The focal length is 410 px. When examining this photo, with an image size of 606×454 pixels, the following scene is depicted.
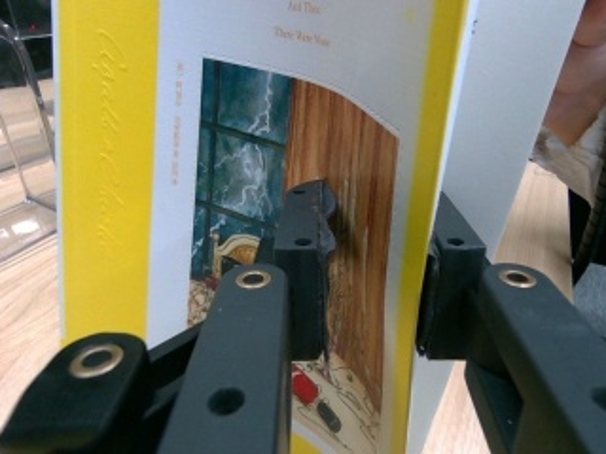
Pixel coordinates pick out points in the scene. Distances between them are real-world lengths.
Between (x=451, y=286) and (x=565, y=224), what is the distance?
356 millimetres

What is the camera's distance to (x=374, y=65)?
9.7 cm

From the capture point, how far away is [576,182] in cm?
27.3

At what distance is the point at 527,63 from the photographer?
4.56 inches

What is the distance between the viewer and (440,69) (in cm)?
7.7

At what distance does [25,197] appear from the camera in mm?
307

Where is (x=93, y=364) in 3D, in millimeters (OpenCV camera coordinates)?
(-30, 20, 61)

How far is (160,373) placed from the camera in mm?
69

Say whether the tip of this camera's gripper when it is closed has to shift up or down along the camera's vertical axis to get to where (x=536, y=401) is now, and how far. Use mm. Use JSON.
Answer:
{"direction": "down", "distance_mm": 21}

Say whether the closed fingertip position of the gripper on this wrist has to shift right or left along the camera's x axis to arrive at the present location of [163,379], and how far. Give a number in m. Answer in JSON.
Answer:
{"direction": "left", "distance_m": 0.042}

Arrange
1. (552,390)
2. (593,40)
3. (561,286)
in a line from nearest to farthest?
(552,390)
(593,40)
(561,286)

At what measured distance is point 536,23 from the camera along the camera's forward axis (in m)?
0.113

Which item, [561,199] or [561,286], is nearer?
[561,286]

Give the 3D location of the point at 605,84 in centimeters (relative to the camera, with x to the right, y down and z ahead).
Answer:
(16.8, -8.0, 21.4)

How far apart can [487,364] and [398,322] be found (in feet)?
0.071

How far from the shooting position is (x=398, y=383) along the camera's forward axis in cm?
9.5

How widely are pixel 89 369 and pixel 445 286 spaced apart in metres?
0.062

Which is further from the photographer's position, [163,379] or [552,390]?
[163,379]

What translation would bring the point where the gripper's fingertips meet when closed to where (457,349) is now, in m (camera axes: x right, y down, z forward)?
(0.014, 0.024, -0.025)

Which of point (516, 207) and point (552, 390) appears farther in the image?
point (516, 207)

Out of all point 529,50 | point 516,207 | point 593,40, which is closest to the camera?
point 529,50

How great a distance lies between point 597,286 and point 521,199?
1.040 meters

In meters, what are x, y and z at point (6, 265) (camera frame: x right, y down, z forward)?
(-0.176, 0.023, 0.258)

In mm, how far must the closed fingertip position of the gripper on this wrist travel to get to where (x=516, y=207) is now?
332

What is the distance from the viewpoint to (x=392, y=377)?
96 mm

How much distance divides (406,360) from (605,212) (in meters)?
0.259
